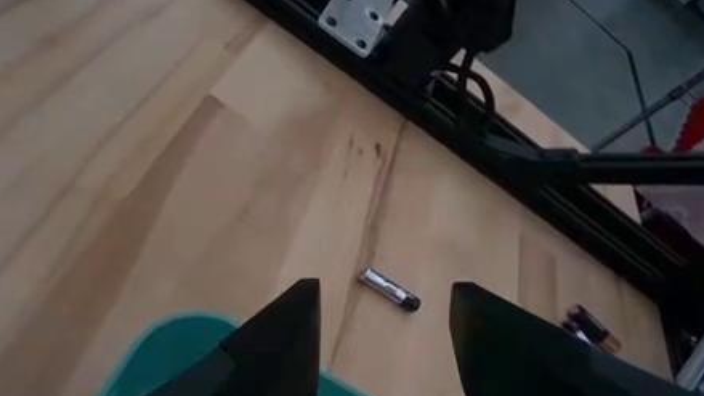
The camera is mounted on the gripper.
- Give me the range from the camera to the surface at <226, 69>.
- It's about 0.36 m away.
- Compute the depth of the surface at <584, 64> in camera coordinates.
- The camera is 3.41 m from the surface at <584, 64>.
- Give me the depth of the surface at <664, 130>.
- About 3.31 m.
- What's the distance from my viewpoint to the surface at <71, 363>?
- It's 0.21 m away.
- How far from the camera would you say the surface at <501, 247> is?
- 0.43 m or so.
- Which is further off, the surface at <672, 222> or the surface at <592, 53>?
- Probably the surface at <592, 53>.
